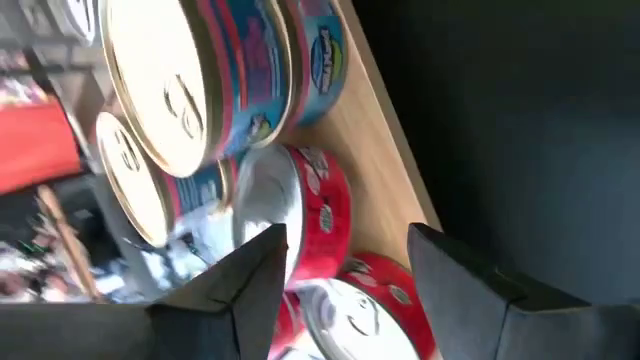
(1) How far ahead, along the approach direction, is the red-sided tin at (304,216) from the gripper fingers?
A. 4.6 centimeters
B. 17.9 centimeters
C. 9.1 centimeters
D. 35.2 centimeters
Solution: A. 4.6 centimeters
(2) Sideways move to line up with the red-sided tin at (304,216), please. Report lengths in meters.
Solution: 0.019 meters to the left
